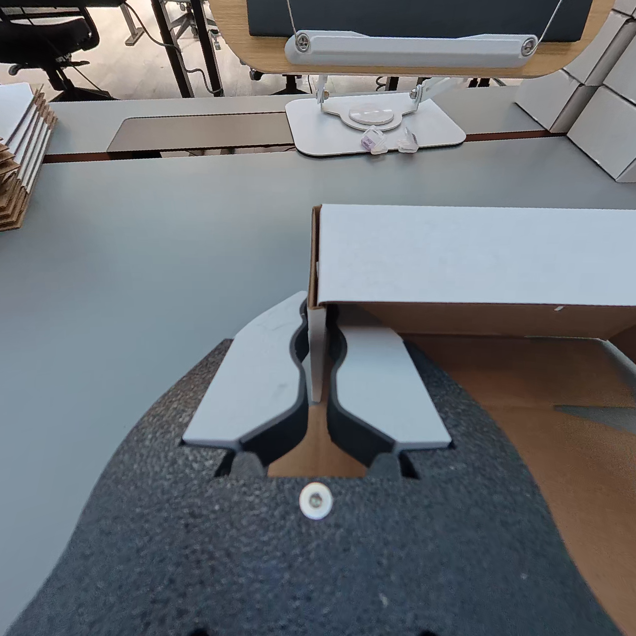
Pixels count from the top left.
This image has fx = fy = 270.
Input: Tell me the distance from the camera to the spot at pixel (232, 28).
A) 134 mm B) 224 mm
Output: B
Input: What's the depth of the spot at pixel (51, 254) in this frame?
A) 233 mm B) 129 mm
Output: A
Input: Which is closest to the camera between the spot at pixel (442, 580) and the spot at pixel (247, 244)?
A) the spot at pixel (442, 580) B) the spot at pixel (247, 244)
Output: A
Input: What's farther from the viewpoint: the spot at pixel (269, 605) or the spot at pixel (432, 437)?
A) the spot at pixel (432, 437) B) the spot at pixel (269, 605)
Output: A
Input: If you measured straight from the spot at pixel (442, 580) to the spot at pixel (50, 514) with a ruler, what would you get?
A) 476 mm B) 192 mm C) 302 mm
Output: B
